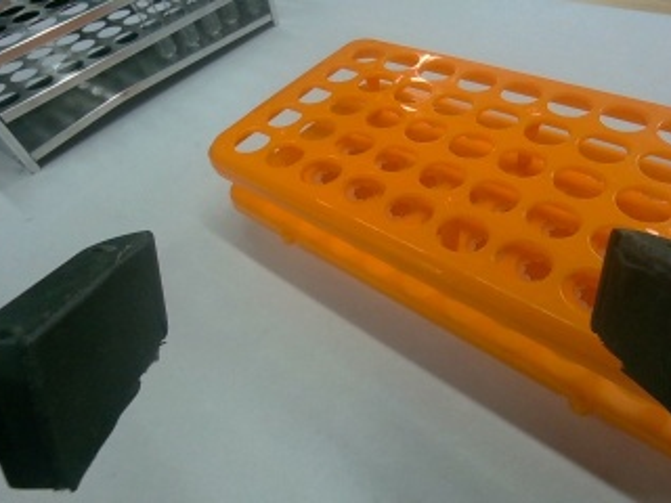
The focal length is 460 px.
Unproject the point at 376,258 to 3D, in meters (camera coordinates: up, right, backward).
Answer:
(-0.003, 0.016, -0.173)

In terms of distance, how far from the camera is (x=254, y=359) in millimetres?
195

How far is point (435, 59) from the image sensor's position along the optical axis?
0.24 meters

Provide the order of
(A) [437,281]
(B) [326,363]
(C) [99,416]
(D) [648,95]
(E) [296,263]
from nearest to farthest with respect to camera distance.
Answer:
(C) [99,416], (A) [437,281], (B) [326,363], (E) [296,263], (D) [648,95]

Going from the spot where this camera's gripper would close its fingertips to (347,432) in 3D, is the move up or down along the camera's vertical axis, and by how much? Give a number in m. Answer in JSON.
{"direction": "down", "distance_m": 0.061}

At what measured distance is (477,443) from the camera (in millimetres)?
158

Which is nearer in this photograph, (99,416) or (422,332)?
(99,416)

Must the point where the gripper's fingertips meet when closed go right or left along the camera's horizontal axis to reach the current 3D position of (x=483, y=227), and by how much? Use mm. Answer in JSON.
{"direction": "right", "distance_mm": 40}

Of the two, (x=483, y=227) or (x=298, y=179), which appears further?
(x=298, y=179)

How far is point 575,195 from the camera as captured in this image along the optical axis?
16.3 cm

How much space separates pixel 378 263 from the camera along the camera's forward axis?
181 millimetres

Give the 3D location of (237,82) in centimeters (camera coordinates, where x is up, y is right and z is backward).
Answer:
(13.1, -7.6, -35.5)

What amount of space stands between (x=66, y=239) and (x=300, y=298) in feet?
0.50

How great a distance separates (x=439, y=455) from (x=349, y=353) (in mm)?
53

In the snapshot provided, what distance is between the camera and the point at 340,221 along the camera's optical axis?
0.17 metres

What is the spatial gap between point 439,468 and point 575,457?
0.05 meters

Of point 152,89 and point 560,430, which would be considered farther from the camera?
point 152,89

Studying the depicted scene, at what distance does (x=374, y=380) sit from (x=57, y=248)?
0.20 meters

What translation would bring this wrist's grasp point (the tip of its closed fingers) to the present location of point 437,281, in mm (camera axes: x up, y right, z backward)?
(-4, 24, -44)

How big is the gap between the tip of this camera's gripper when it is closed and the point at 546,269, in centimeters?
6.6

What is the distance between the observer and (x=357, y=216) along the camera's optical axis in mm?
172

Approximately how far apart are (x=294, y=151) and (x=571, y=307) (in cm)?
13.2

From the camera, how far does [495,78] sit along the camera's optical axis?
0.22 m

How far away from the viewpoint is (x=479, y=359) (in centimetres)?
17.8

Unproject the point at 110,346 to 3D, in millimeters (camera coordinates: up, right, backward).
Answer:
(-15, -36, -73)

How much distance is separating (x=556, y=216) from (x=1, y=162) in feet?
1.20

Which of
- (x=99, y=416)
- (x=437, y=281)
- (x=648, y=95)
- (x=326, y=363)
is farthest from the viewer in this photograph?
(x=648, y=95)
